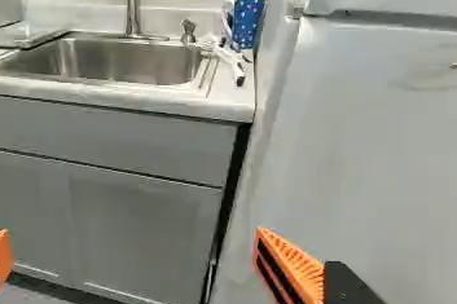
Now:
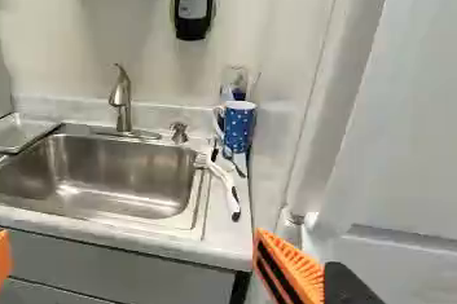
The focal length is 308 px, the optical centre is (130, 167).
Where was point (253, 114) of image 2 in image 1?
[263, 4]
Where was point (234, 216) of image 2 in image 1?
[239, 81]
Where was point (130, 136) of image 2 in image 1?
[138, 38]
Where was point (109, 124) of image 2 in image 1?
[117, 31]
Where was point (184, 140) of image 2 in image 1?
[192, 41]
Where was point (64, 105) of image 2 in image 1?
[72, 13]
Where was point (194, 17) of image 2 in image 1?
out of view
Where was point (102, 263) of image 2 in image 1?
[113, 128]
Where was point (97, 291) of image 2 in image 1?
[107, 160]
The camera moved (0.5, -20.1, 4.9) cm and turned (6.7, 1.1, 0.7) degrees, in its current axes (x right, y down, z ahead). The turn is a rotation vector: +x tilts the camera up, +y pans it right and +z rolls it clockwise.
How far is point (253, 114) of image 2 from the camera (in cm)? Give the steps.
In image 1: (263, 4)
Lens distortion: small
Corrected for the turn = (263, 4) rotated by (-6.7, -1.1, -0.7) degrees = (248, 47)
Disparity in y = 47 − 114 = -67 px
Pixels from centre = 47 − 167 = -120 px
Depth = (focal length × move down − pixels from centre × move ahead) / disparity = (308 × (-20.1) − (-120) × 4.9) / (-67) = (-6190.8 − (-588)) / (-67) = -5602.8 / (-67) = 83.6 cm
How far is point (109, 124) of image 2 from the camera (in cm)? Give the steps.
In image 1: (117, 31)
Lens distortion: small
Corrected for the turn = (117, 31) rotated by (-6.7, -1.1, -0.7) degrees = (110, 72)
Disparity in y = 72 − 124 = -52 px
Pixels from centre = 72 − 167 = -95 px
Depth = (focal length × move down − pixels from centre × move ahead) / disparity = (308 × (-20.1) − (-95) × 4.9) / (-52) = (-6190.8 − (-465.5)) / (-52) = -5725.3 / (-52) = 110.1 cm
